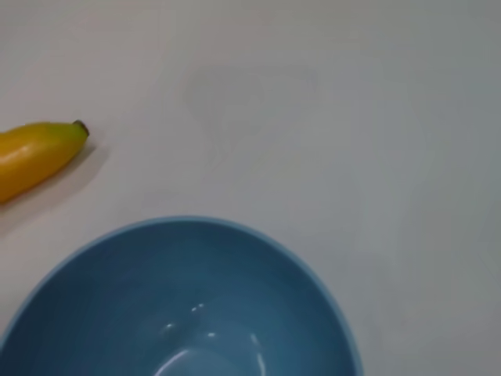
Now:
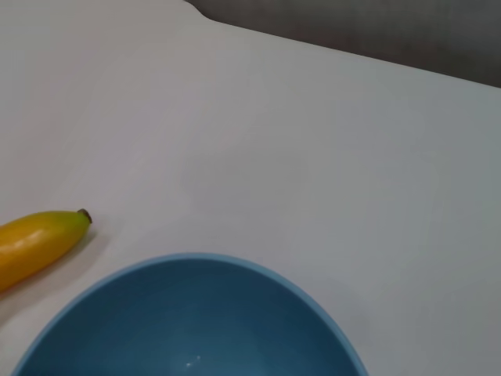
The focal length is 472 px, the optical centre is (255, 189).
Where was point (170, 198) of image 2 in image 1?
[171, 110]
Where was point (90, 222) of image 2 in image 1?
[87, 134]
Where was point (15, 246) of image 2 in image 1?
[8, 158]
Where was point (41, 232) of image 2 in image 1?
[33, 145]
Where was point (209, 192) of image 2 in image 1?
[213, 103]
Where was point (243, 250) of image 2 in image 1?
[249, 165]
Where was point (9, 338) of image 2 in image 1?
[10, 252]
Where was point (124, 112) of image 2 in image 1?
[118, 14]
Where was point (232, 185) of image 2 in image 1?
[238, 95]
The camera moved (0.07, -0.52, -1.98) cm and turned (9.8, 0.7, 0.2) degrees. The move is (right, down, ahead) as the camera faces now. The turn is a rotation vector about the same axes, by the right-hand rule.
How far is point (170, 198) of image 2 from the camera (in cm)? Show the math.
Same point in image 1: (171, 110)
Lens distortion: small
Without the rotation = (171, 110) rotated by (-9.8, -0.7, -0.2) degrees = (166, 192)
Shift in y = 192 - 198 = -6 px, too small to triangulate
Depth by eye: about 36.8 cm
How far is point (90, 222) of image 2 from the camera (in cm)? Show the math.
Same point in image 1: (87, 134)
Lens distortion: small
Without the rotation = (87, 134) rotated by (-9.8, -0.7, -0.2) degrees = (81, 216)
Shift in x = 81 - 90 = -9 px, too small to triangulate
Depth by eye: about 34.0 cm
